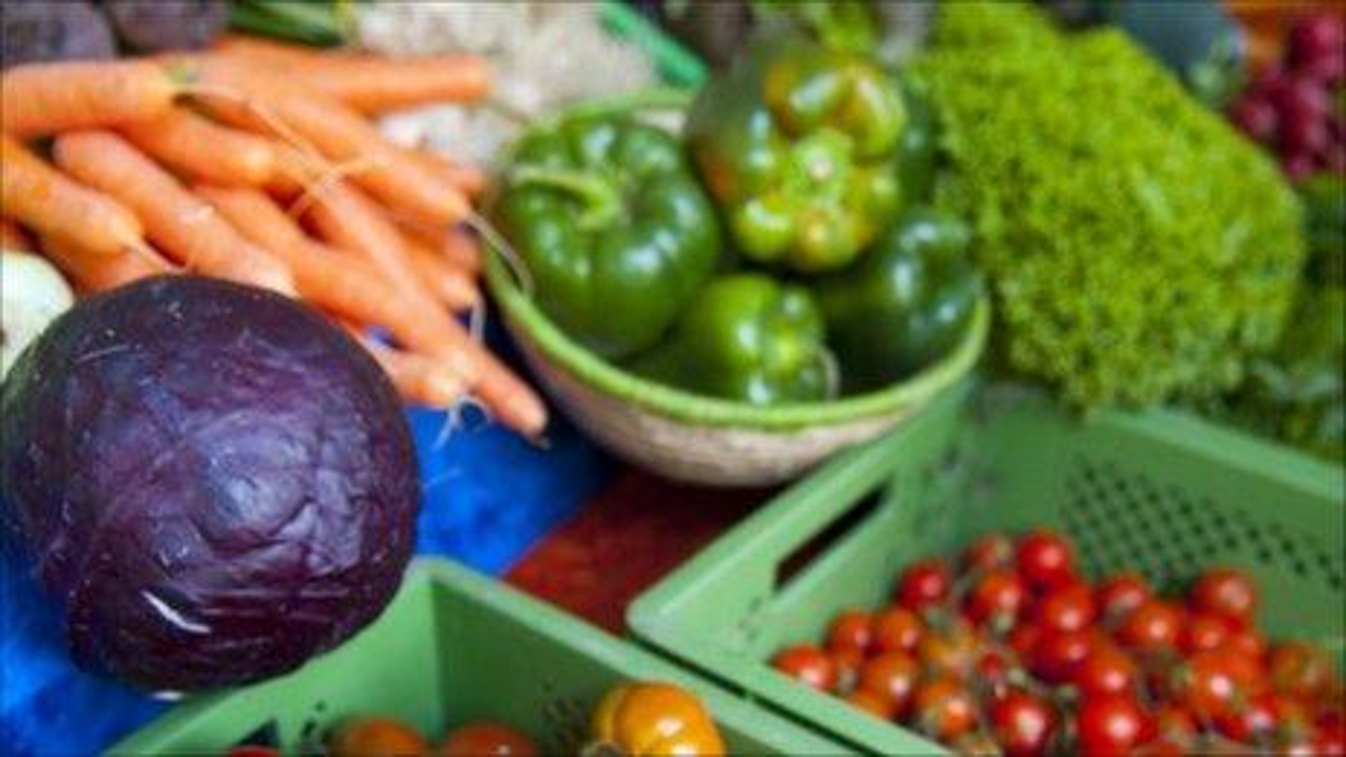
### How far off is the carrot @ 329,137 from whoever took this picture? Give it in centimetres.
115.5 centimetres

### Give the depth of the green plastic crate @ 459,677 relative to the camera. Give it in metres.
1.084 metres

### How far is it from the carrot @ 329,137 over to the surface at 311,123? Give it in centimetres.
1.1 centimetres

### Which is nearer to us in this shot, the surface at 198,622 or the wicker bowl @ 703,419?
the surface at 198,622

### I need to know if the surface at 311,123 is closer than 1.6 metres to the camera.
yes

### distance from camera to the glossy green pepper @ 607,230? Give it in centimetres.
117.9 centimetres

